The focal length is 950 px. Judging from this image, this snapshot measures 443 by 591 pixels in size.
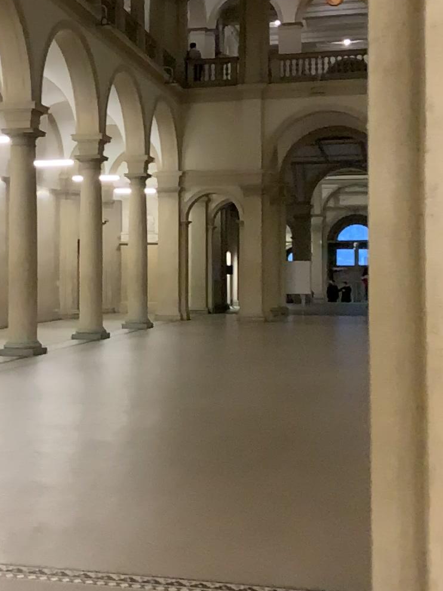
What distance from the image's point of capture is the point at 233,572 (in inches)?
193

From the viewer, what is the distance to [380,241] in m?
3.35

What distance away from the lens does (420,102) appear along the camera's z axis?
10.4 feet

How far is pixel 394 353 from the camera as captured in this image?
3317mm

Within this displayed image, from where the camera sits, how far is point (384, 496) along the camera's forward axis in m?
3.32

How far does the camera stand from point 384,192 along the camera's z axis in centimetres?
332
